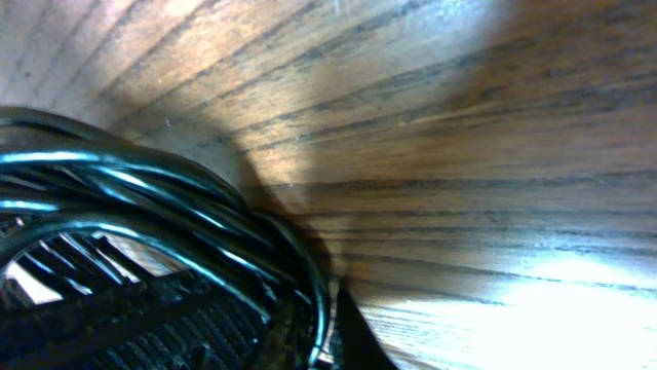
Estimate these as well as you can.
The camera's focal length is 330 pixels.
Operator: Estimate the distance between the camera and pixel 166,163. Use millimeters. A rough figure will do. Answer in JSON.
Robot: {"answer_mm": 72}
Operator: Determine the distance from pixel 276,302 to pixel 241,52. Use millimeters. A rough figure will do. Answer in JSON.
Robot: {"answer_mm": 58}
Operator: Compute the depth of pixel 276,302 in camera coordinates. Use millimeters. A rough figure will do. Answer in JSON.
Robot: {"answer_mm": 83}
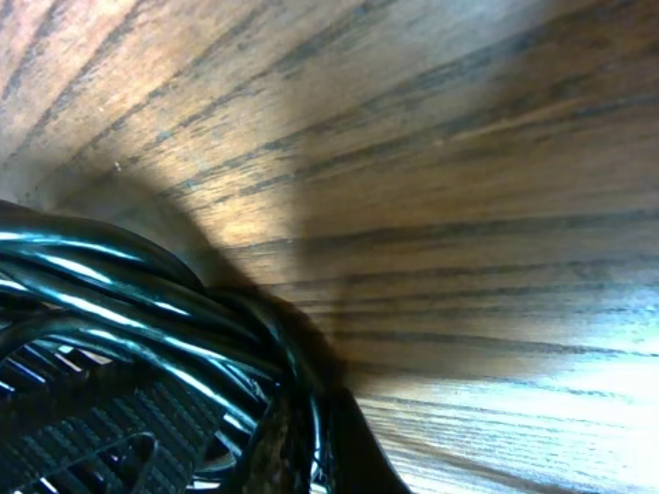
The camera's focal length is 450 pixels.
Operator: Estimate the distance between the camera and pixel 22,111. Use millimeters. A rough figure will do. Answer in JSON.
Robot: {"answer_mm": 85}
Operator: Determine the distance from pixel 461,378 to pixel 22,111. Use millimeters. A rough figure will do. Answer in JSON.
Robot: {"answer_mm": 96}
Operator: Compute the depth of pixel 165,268 in camera coordinates. Use millimeters. A rough figure will do. Answer in JSON.
Robot: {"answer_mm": 84}
